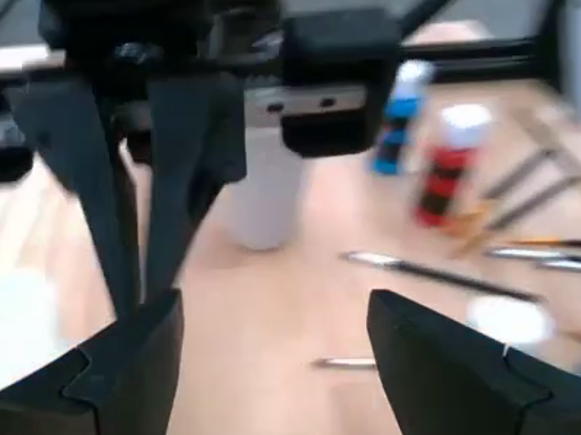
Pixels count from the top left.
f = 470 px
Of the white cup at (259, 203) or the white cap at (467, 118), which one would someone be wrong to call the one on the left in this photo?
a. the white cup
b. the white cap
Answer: b
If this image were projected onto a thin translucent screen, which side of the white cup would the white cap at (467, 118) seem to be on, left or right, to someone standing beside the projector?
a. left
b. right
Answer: b
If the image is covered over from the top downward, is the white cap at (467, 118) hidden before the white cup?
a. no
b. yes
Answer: b
